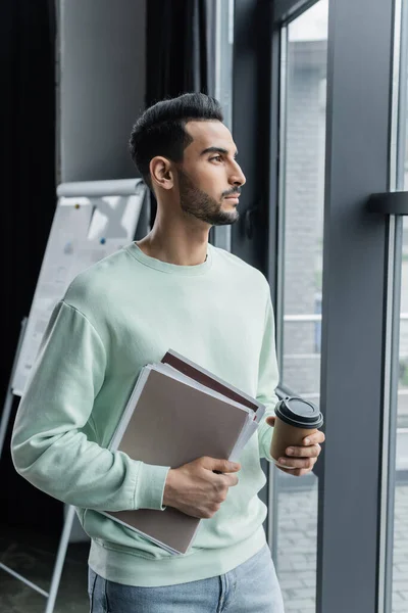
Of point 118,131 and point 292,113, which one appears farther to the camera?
point 118,131

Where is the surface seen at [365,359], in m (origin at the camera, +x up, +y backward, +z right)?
(-0.12, -1.67, 0.36)

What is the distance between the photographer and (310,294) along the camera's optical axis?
223cm

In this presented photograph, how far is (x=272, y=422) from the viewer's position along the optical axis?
1329 millimetres

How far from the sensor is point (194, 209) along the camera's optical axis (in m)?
1.33

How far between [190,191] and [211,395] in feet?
1.22

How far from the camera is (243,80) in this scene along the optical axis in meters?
2.44

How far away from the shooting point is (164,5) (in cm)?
281

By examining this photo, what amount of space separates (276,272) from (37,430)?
1397 millimetres

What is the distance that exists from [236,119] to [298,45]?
31 centimetres

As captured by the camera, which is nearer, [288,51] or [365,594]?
[365,594]

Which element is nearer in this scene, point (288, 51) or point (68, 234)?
point (288, 51)

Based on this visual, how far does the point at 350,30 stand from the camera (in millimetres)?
1615

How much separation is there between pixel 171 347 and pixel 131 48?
265cm

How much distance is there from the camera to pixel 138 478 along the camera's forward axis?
1.20 metres

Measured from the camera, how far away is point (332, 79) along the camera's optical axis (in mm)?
1624

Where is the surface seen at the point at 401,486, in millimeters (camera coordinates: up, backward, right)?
(-407, -1700, 446)

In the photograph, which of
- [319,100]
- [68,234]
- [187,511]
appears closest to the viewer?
[187,511]

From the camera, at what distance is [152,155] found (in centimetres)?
138

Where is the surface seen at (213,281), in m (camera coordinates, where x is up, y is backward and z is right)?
(0.05, -1.38, 0.02)

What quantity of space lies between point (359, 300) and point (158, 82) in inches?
64.8

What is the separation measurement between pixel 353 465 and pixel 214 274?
1.99 feet

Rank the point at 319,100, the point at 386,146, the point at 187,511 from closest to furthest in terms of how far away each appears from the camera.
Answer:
the point at 187,511 < the point at 386,146 < the point at 319,100
